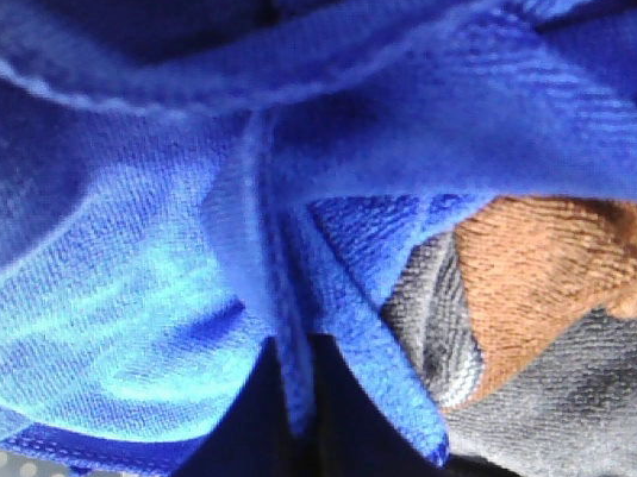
Which is closer: pixel (x=29, y=431), pixel (x=341, y=162)?
pixel (x=341, y=162)
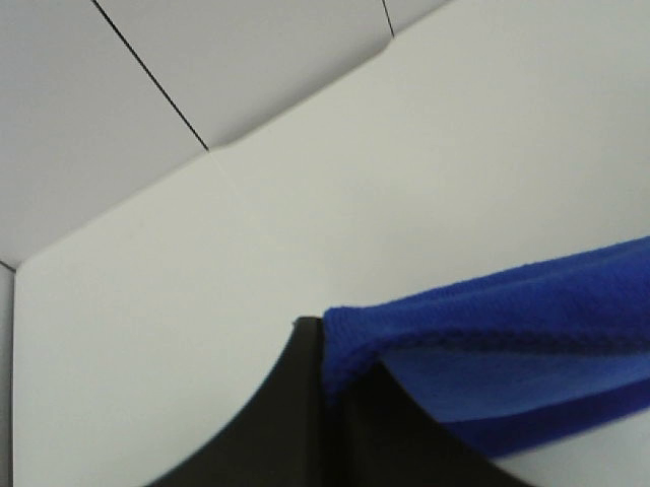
Which is closer: pixel (x=394, y=185), pixel (x=591, y=232)?
pixel (x=591, y=232)
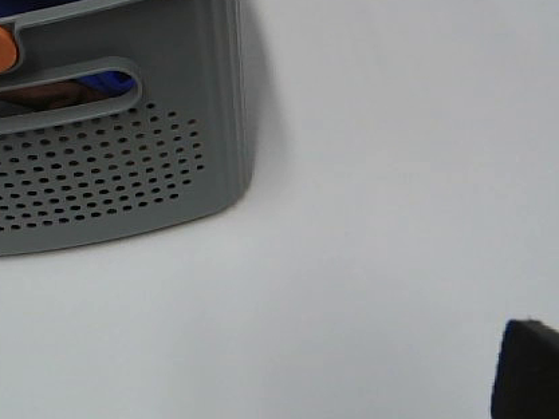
Which is closer: pixel (x=481, y=50), the grey perforated basket at (x=75, y=158)?
the grey perforated basket at (x=75, y=158)
